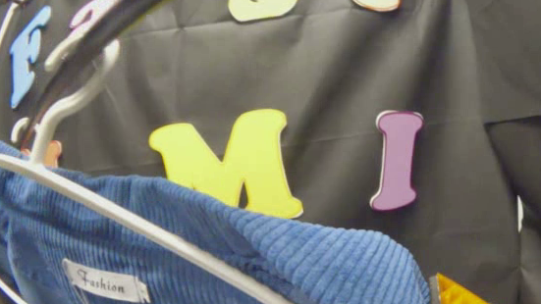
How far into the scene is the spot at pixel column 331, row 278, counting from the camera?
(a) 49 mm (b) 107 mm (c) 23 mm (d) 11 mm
b
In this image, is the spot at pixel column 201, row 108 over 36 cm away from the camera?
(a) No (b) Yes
b
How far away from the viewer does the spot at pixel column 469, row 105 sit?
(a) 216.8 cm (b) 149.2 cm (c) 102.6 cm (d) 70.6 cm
d
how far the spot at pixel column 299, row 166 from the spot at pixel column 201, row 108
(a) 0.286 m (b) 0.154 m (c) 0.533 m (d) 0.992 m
a
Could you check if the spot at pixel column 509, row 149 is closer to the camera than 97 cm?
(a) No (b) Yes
b
